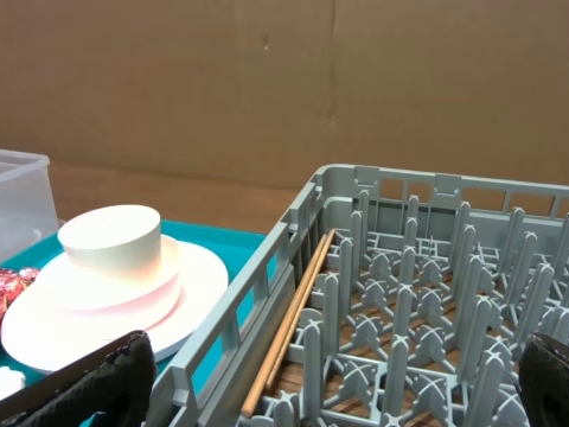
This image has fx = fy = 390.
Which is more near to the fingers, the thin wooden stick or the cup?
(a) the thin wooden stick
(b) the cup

(a)

